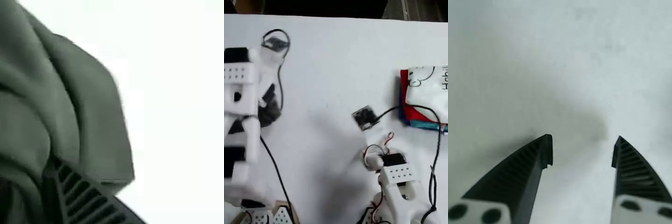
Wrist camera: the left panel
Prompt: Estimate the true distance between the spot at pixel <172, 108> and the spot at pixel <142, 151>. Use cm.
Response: 2.9

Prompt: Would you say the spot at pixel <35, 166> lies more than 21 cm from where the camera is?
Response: no

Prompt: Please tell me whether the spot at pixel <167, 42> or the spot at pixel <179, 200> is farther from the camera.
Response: spot at pixel <179, 200>

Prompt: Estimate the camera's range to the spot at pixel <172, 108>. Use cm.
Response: 22.8

